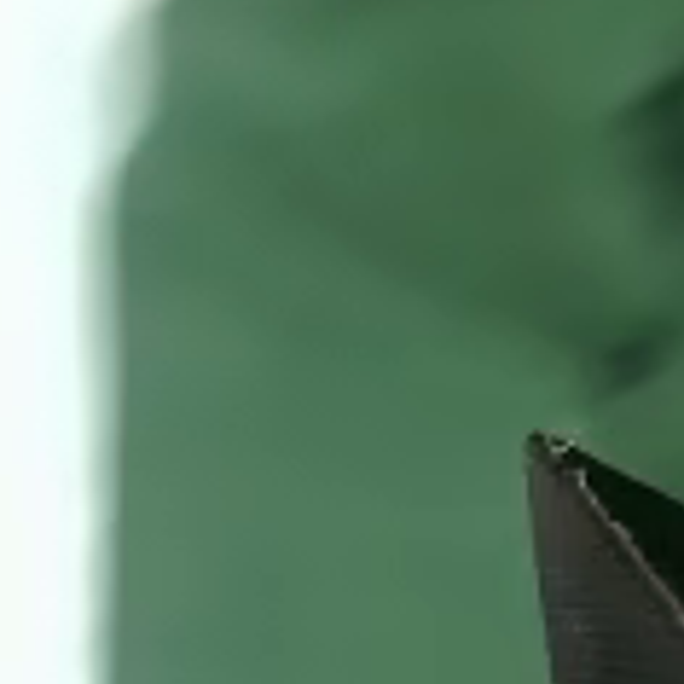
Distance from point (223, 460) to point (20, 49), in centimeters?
9.6
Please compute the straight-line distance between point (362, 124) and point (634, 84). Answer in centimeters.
5.2
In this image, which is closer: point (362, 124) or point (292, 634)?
point (362, 124)
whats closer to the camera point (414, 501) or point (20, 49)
point (20, 49)
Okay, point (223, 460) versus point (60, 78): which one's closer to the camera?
point (60, 78)
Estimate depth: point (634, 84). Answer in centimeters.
26.0
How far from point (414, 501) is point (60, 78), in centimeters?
12.2
